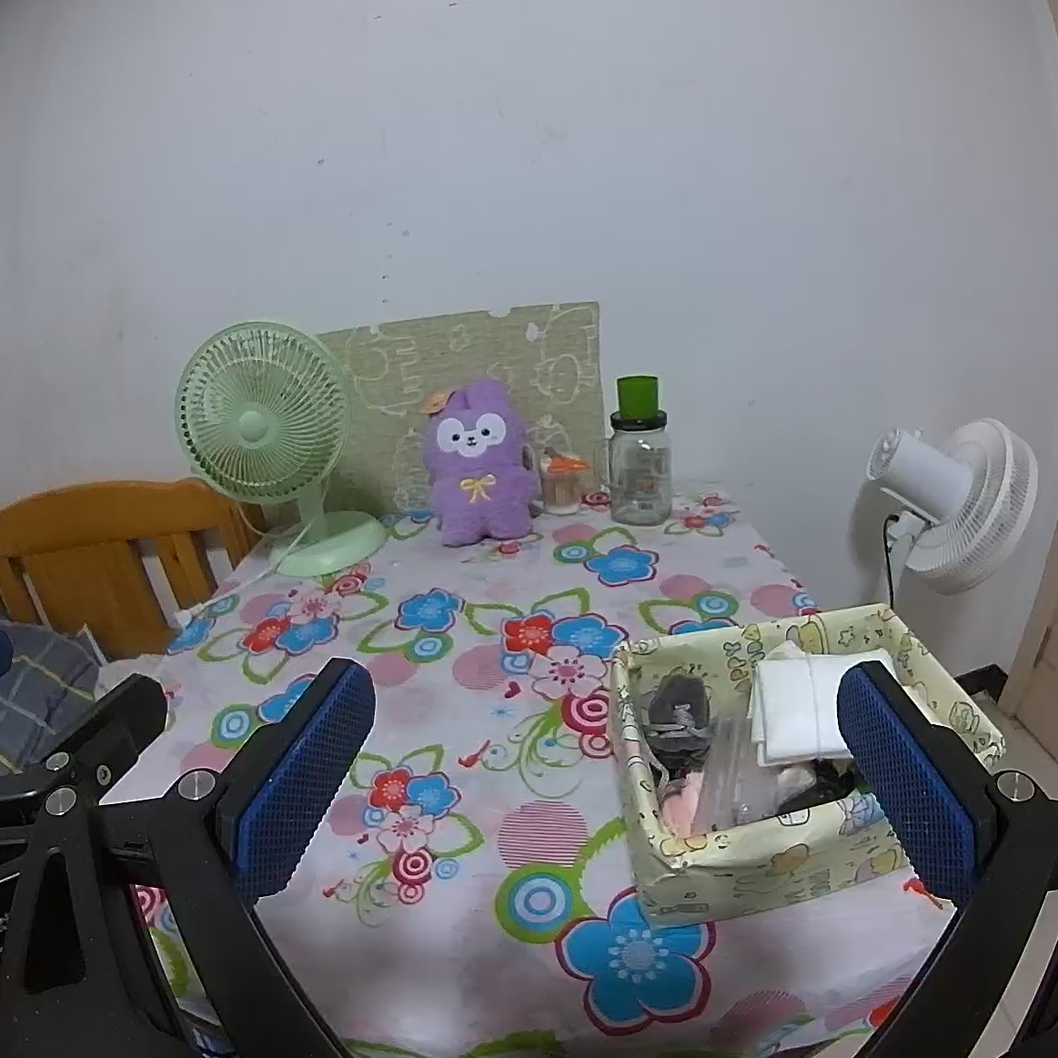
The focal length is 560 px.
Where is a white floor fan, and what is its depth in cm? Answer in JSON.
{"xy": [970, 491], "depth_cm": 72.1}
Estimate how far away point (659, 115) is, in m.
0.660
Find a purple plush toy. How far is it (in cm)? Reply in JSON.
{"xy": [484, 491], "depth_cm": 69.6}
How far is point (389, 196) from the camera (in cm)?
65.7
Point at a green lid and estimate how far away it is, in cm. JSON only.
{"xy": [636, 388], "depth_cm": 67.9}
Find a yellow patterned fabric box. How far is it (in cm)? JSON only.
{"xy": [838, 844], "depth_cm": 21.1}
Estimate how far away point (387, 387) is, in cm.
76.2
